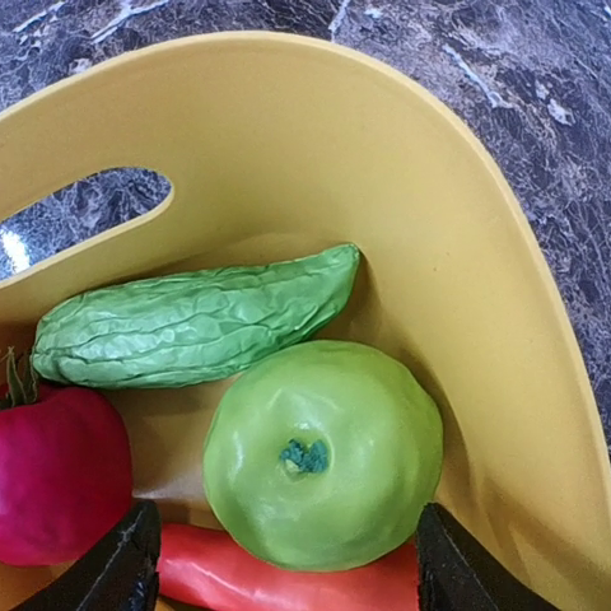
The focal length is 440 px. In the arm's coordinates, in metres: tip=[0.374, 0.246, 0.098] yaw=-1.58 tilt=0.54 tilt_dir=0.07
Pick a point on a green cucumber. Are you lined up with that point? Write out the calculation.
Green cucumber: pixel (192, 327)
Spot straight below the gripper: (290, 512)
Error right in the picture ~ -0.033 m
Error up in the picture ~ 0.050 m
Picture right, in the arm's axes = (cos(yaw), sin(yaw)) = (cos(-1.58), sin(-1.58)) = (-0.009, -1.000)
Picture up, in the arm's axes = (-sin(yaw), cos(yaw)) = (1.000, -0.009)
Move = error right * picture right + error up * picture up = -0.033 * (-0.009, -1.000) + 0.050 * (1.000, -0.009) = (0.050, 0.033) m
Target = tip + move = (0.374, 0.246) + (0.050, 0.033) = (0.424, 0.279) m
Length of the move = sqrt(0.050**2 + 0.033**2) = 0.060 m
Lined up (within 0.02 m)? 0.060 >= 0.02, so no
